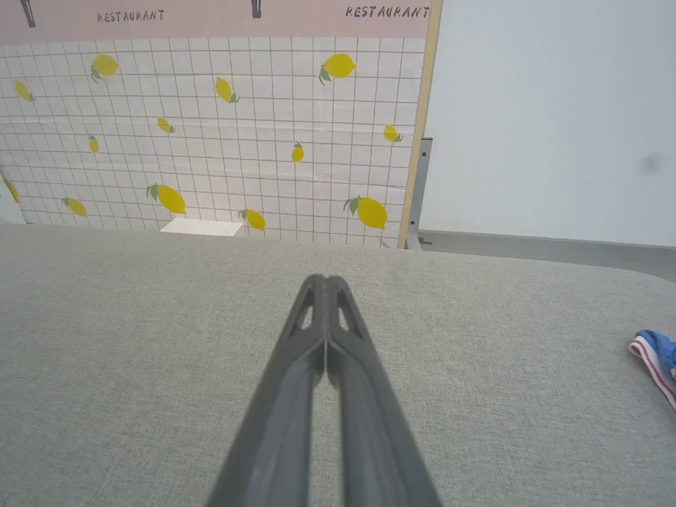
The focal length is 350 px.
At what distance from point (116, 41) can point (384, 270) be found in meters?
0.81

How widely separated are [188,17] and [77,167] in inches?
20.55

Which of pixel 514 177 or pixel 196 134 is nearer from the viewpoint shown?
pixel 196 134

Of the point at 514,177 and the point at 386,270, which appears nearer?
the point at 386,270

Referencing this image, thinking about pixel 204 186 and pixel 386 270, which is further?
pixel 204 186

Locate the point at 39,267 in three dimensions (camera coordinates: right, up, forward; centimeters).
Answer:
(-34.3, -1.7, 36.5)

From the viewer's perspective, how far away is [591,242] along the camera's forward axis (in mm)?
1030

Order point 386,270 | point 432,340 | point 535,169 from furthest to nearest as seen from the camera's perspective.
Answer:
point 535,169 → point 386,270 → point 432,340

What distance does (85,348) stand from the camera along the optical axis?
0.26 m

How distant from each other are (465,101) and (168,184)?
2.604ft

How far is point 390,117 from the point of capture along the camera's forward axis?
755mm

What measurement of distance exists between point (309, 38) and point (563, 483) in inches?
30.54

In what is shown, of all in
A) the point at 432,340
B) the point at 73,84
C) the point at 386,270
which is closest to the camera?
the point at 432,340

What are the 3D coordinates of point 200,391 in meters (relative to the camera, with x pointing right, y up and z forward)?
(-0.097, -0.098, 0.236)

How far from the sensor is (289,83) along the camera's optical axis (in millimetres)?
741

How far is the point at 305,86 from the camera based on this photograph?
29.18 inches

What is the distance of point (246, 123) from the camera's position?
0.79 m

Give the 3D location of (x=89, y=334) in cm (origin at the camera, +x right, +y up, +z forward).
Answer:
(-21.3, -6.9, 27.7)

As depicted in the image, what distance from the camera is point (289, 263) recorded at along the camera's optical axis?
15.53 inches

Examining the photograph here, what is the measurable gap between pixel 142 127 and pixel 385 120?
59.3 cm

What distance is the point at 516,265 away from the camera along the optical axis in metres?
0.42

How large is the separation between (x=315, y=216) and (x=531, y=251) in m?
0.65

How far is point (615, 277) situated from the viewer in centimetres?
41.6
